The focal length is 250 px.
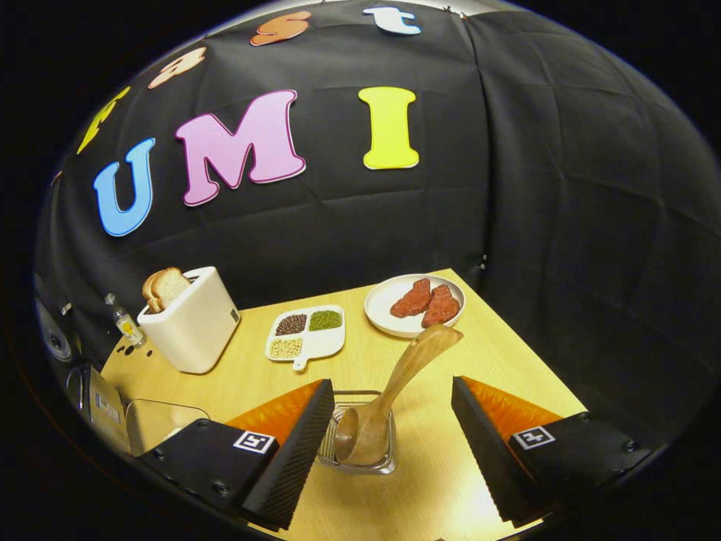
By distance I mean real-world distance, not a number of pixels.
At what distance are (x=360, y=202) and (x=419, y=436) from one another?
25.78 inches

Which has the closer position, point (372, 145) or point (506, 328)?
point (506, 328)

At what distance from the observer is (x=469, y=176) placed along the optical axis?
0.715 metres

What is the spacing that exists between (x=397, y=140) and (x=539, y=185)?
47.4 cm

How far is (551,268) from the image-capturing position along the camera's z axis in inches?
23.40

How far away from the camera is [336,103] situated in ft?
1.776

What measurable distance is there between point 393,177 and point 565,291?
68.7cm

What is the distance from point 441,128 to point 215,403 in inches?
39.75

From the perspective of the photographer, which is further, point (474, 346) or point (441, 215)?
point (441, 215)

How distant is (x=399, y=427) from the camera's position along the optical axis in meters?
0.250

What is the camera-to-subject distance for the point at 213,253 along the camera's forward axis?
0.642 meters

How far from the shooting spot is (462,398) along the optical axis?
108 millimetres

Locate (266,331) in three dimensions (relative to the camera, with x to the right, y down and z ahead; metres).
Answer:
(-0.221, 0.156, 0.510)

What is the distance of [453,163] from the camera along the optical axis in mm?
683

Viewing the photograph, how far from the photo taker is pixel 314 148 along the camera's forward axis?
0.592 metres

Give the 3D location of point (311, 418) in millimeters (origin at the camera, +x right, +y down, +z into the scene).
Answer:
(-27, 81, 94)

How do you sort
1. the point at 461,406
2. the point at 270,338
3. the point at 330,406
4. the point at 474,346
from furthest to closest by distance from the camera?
1. the point at 270,338
2. the point at 474,346
3. the point at 330,406
4. the point at 461,406
